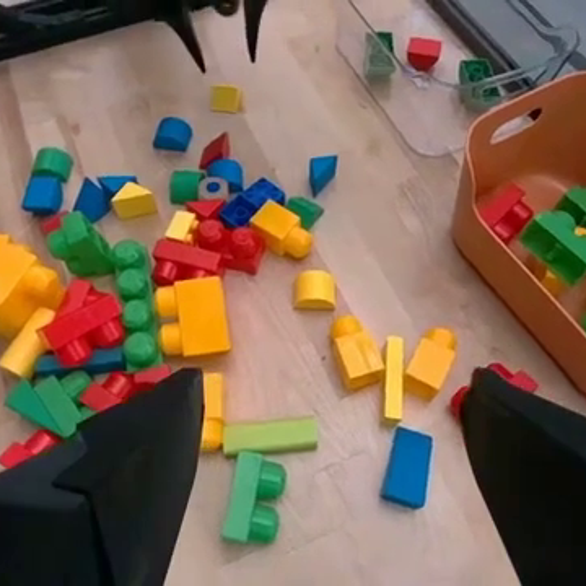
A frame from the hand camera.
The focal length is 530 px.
For this image, determine the depth of the yellow block @ 435,350.
Estimated at 17.3 inches.

How far does the yellow block @ 435,350 sit to either side of the jaws?
I'd say 4.4 inches to the right.

